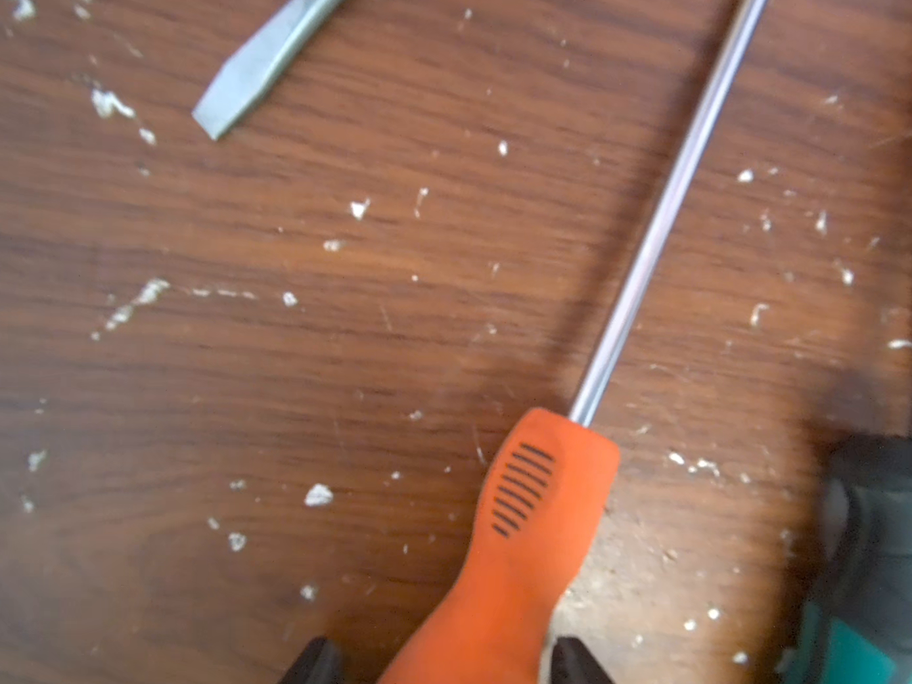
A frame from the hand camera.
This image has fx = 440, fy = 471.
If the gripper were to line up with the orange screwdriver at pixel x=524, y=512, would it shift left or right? right
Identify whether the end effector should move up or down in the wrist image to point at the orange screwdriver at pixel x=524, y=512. up
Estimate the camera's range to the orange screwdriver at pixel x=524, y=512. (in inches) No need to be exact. 3 in
